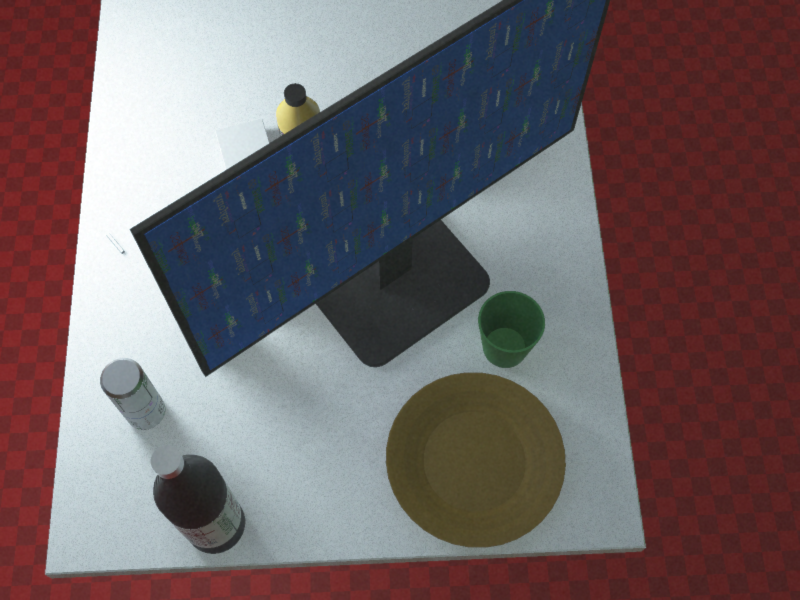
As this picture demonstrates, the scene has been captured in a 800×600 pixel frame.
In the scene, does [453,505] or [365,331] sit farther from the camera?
[365,331]

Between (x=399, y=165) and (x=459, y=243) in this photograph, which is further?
(x=459, y=243)

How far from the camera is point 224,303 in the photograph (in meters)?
1.110

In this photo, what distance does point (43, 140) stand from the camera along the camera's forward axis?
8.495ft

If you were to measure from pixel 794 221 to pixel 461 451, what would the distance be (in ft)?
5.023

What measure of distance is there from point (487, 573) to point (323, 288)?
110.7 centimetres

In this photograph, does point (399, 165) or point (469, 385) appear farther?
point (469, 385)

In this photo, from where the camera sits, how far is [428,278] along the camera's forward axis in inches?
55.64

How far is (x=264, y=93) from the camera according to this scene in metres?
1.555

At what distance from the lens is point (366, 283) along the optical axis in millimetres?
1410

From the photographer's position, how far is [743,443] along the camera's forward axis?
2260mm

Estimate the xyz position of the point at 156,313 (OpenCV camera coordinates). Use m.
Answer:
(-0.338, 0.019, 1.402)

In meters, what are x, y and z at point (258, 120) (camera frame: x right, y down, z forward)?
(-0.210, -0.267, 1.498)

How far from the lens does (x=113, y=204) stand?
4.834 feet

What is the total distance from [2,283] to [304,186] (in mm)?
1641

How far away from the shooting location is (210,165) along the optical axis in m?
1.501

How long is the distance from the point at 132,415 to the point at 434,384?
39.0cm
